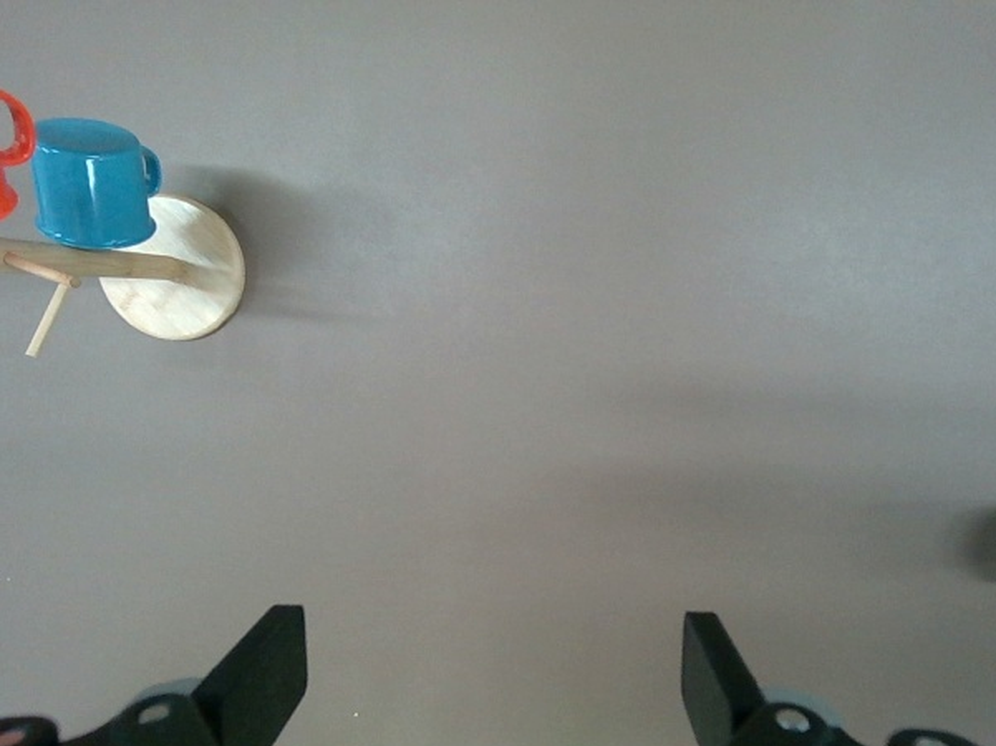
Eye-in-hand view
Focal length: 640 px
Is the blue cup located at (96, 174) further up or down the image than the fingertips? Up.
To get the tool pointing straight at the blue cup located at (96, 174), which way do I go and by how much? Left by 0.288 m; up by 0.194 m.
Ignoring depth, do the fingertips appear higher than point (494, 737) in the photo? Yes.
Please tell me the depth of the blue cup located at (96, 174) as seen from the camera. 0.432 m.
